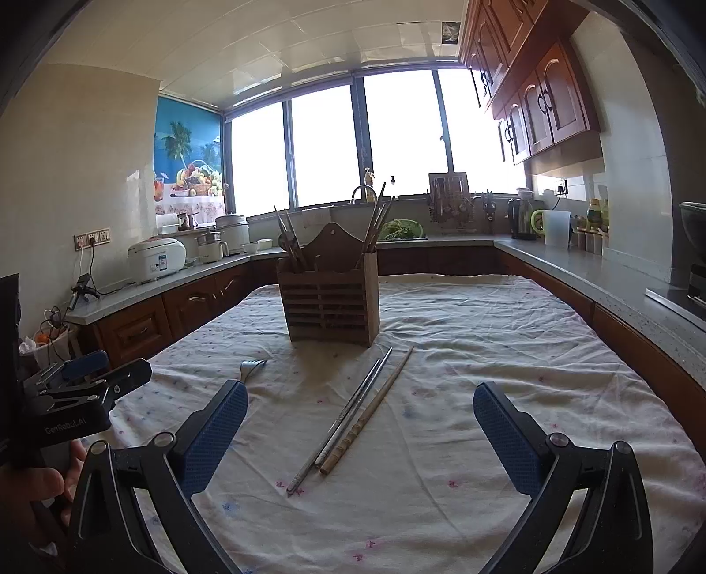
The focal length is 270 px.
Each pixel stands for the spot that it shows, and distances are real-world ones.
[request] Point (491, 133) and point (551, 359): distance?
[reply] about 2.067 m
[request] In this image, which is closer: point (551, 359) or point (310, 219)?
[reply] point (551, 359)
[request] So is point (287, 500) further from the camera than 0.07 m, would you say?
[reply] yes
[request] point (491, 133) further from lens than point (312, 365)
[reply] yes
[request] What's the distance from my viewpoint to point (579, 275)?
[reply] about 0.472 m
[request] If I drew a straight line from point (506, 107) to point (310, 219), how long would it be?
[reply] about 1.631 m
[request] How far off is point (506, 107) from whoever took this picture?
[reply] about 1.186 m
